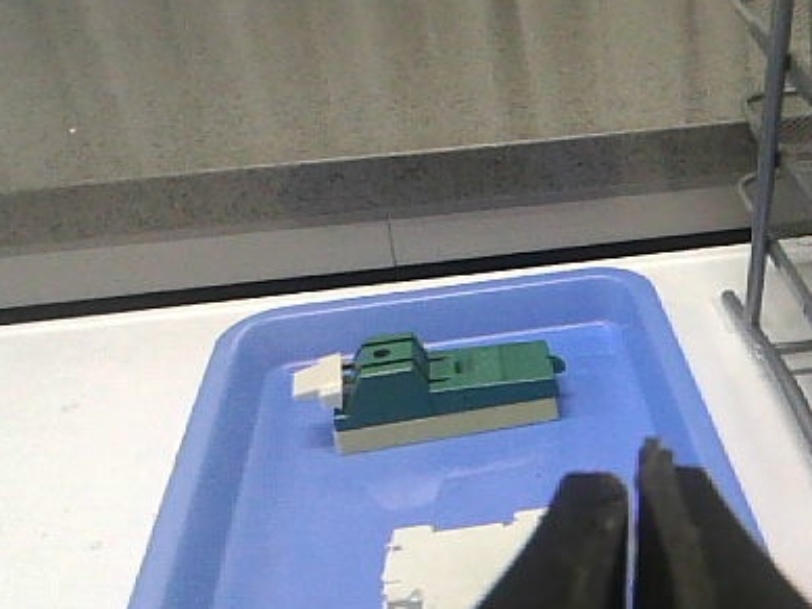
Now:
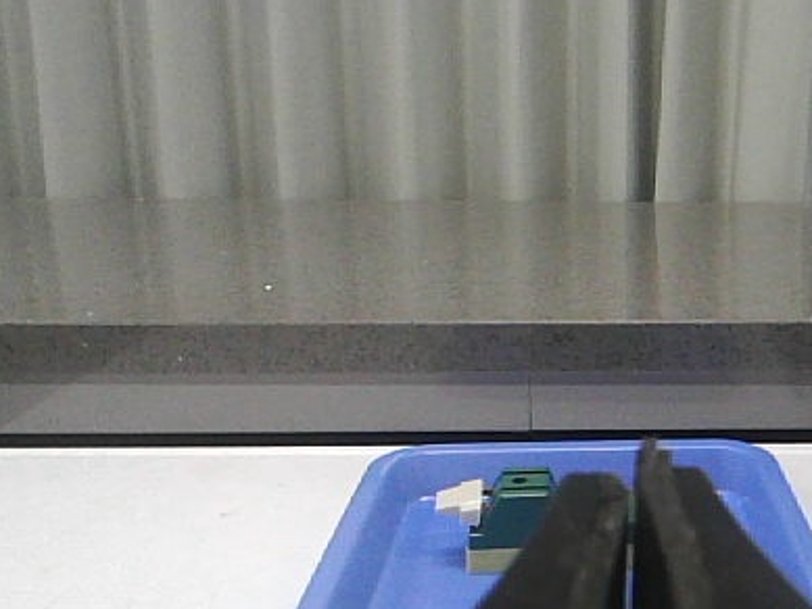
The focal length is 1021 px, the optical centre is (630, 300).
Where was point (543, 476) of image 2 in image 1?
[408, 345]
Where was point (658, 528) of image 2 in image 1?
on the gripper
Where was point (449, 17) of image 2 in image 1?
out of view
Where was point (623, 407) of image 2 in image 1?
[490, 233]
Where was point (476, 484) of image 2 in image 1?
[335, 360]
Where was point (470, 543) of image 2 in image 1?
[336, 425]
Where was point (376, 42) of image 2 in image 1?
out of view
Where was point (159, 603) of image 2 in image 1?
[4, 529]
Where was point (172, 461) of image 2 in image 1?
out of view
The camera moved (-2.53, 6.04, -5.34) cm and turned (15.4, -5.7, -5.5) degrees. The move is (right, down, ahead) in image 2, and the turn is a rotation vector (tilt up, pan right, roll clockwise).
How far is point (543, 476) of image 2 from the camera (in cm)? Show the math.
Match in image 1: (408, 345)
Lens distortion: small
Without the rotation = (408, 345) rotated by (-15.4, 5.7, 5.5) degrees = (488, 609)
Shift in y = 609 - 476 = 133 px
Pixels from centre = 609 - 300 = 309 px
Depth = (focal length * move down - pixels from centre * move ahead) / shift = (1021 * 6.04 - 309 * (-5.34)) / 133 = (6166.84 - (-1650.06)) / 133 = 7816.9 / 133 = 58.8 cm
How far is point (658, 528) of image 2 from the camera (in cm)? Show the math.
Match in image 1: it moves with the camera, so can't triangulate
Depth ~ 10.3 cm
